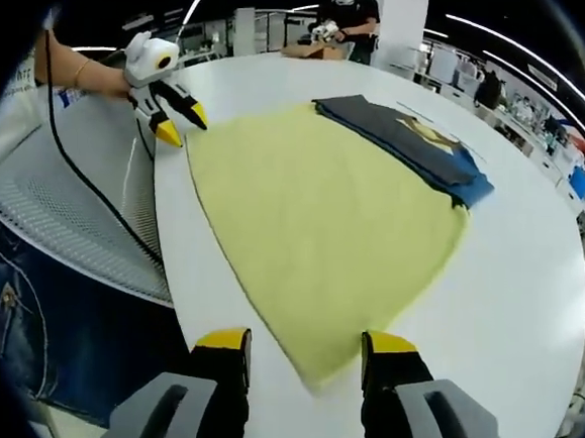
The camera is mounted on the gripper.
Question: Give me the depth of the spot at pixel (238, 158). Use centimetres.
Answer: 24.1

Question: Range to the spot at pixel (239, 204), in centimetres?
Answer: 19.2

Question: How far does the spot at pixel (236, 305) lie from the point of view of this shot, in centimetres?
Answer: 13.1

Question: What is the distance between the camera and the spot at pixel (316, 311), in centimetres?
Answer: 12.9

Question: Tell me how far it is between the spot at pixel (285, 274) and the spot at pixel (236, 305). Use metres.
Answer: 0.040

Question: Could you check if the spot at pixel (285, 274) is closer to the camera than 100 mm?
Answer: Nope

